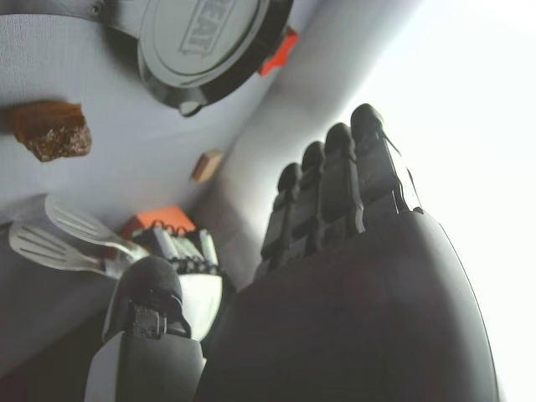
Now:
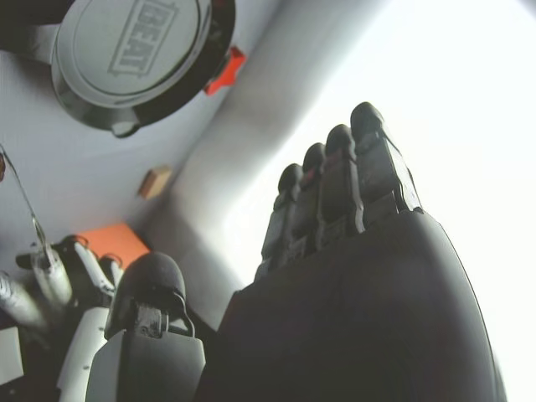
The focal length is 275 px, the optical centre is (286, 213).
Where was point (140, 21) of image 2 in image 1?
[209, 0]
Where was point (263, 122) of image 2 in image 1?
[311, 103]
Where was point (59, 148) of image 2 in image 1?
[131, 127]
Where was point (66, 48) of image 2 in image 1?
[147, 25]
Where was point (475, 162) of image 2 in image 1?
out of view
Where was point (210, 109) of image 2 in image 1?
[260, 91]
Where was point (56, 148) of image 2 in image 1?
[129, 127]
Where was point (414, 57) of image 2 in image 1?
[475, 26]
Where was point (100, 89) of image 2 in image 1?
[171, 68]
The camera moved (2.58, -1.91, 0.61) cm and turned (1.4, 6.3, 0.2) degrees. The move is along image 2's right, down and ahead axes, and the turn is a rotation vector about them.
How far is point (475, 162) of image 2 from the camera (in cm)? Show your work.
Match in image 1: out of view, so can't triangulate
Depth: about 35.0 cm
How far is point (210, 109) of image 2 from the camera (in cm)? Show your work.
Match in image 1: (260, 91)
Lens distortion: small
With the camera's turn undone = (260, 91) rotated by (-1.4, -6.3, -0.2) degrees = (229, 97)
Parallax in x = 229 - 210 = 19 px
Pixels from centre = 229 - 286 = -57 px
Depth = (focal length * move right - pixels from centre * move ahead) / parallax = (275 * 2.58 - (-57) * 0.61) / 19 = (709.5 - (-34.77)) / 19 = 744.27 / 19 = 39.2 cm
